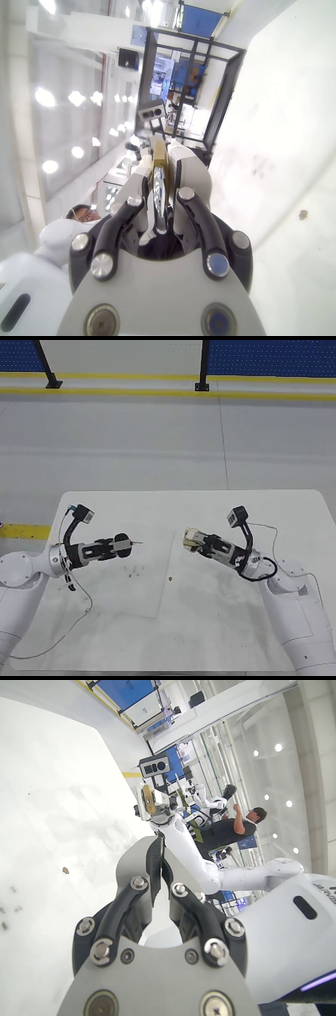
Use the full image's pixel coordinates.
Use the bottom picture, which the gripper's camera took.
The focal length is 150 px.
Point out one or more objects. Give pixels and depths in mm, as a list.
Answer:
- keyhole (147, 802): 244 mm

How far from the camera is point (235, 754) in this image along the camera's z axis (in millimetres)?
4854

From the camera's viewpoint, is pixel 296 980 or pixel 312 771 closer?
pixel 296 980

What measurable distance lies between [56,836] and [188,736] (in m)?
5.44

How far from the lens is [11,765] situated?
23.3cm

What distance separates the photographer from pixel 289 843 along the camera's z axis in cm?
504.9

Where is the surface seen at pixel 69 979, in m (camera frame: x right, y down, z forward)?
(-0.144, 0.194, 0.202)

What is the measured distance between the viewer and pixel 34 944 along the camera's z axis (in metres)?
0.18

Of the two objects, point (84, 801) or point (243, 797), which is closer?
point (84, 801)

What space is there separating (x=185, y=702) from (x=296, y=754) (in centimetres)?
355.6

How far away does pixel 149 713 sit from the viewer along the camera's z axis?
410.5 centimetres

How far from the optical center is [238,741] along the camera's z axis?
15.637ft

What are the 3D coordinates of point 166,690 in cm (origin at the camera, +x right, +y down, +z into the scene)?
(-4.2, -472.6, 432.3)

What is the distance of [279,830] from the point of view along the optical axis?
5.24m

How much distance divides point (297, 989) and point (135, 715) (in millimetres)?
5422

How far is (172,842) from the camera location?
0.48 metres

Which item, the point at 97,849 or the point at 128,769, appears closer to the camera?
the point at 97,849

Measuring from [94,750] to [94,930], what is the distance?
644 mm
